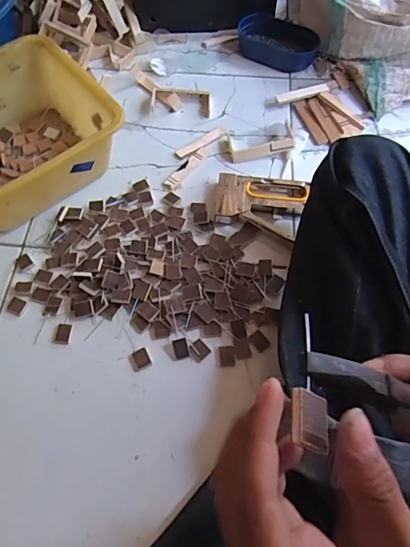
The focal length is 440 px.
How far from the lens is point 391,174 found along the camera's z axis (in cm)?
46.3

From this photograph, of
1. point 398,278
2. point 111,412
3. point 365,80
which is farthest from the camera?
point 365,80

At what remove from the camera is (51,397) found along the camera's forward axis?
539mm

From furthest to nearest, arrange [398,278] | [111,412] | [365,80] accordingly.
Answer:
[365,80] > [111,412] > [398,278]

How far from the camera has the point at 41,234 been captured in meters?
0.631

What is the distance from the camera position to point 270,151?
2.288ft

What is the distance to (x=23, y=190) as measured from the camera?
22.66 inches

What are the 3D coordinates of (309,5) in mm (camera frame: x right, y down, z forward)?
(198, -518, 785)

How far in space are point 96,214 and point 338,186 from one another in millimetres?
353

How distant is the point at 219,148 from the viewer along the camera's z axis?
711 millimetres

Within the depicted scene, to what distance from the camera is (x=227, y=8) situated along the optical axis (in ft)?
2.606

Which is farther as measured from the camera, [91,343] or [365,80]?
[365,80]

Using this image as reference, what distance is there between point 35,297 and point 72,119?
324mm

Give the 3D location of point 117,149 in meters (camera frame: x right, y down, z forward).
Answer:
(-0.149, -0.214, 0.709)

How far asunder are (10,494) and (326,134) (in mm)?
672

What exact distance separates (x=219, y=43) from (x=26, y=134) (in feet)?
1.361

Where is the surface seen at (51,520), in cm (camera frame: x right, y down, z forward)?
(-16.3, 25.3, 48.7)

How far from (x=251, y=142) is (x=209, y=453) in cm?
47.6

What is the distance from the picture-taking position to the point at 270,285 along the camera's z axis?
1.977ft

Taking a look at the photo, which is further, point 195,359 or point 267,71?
point 267,71

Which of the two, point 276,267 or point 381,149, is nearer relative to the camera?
point 381,149

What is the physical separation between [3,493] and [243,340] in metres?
0.316

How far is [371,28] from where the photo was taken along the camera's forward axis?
675mm
